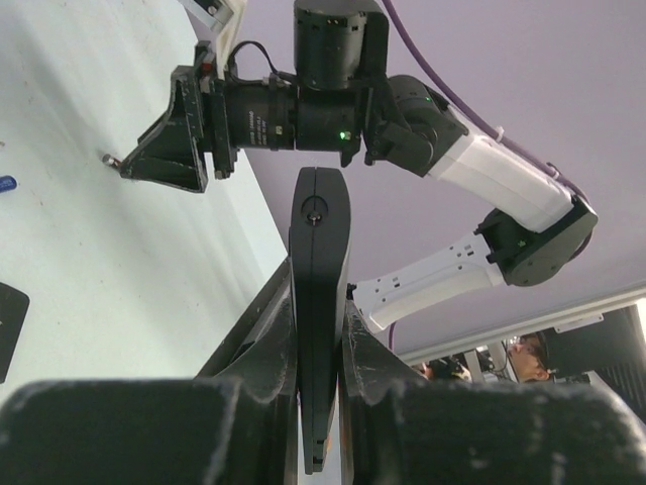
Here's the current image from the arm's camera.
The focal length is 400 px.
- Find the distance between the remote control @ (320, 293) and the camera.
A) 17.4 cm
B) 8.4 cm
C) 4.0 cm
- B) 8.4 cm
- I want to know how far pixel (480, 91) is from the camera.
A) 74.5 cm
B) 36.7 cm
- A) 74.5 cm
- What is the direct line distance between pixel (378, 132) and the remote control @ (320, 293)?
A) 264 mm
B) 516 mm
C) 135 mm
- A) 264 mm
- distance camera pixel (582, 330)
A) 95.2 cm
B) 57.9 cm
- A) 95.2 cm
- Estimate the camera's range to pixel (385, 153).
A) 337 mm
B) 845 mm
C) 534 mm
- A) 337 mm
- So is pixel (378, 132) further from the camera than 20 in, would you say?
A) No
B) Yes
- A) No
